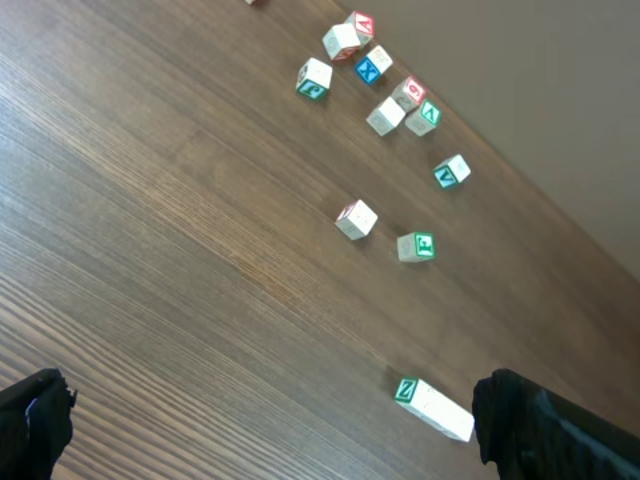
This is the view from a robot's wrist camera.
Q1. The surface at (475,67) is how far from the camera? Round it.
A1. 59 cm

Q2. dist the surface at (243,328) to the surface at (95,203)? Round it.
A2. 18 cm

Q3. Work out how far the surface at (146,222) is from the surface at (131,368). Round it.
A3. 13 cm

